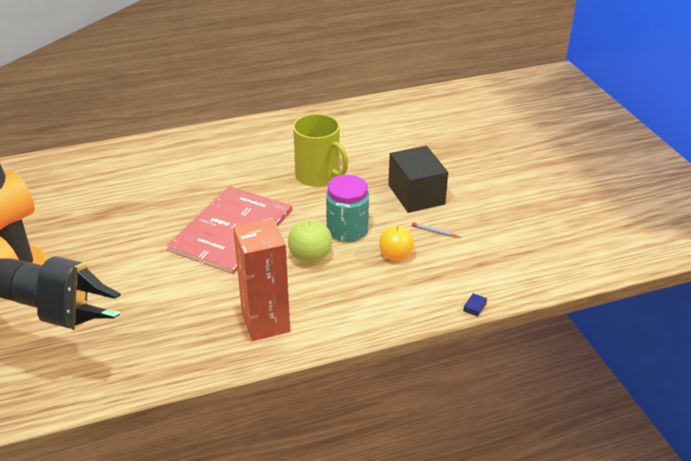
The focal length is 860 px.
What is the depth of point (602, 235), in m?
1.574
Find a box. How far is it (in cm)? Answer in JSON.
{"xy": [263, 278], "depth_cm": 128.7}
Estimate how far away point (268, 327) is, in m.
1.352
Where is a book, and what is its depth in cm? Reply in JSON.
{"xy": [218, 223], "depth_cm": 157.8}
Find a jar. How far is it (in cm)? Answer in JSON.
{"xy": [348, 208], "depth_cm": 150.2}
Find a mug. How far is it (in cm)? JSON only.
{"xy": [317, 152], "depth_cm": 164.2}
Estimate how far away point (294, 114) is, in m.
1.912
